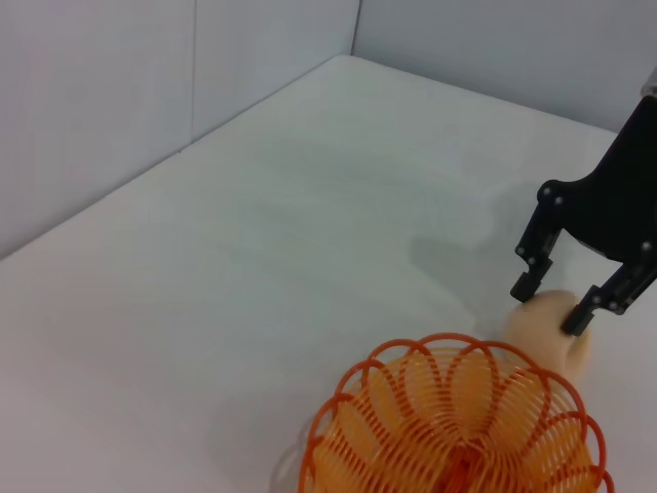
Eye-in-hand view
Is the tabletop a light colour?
Yes, the tabletop is a pale whitish colour.
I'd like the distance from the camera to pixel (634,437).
Approx. 38.4 centimeters.
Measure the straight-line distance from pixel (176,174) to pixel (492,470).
Approx. 35.5 centimeters.
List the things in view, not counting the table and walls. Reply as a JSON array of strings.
["orange woven basket", "black robot gripper", "beige rounded object"]
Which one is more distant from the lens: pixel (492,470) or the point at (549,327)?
The point at (549,327).
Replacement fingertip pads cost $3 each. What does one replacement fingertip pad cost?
One replacement fingertip pad costs $3.
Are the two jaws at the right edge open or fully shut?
The jaws are open, with a gap between them.
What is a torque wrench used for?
It tightens a bolt or nut to a set torque.
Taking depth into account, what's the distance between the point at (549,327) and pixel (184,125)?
Approx. 36.0 centimeters.
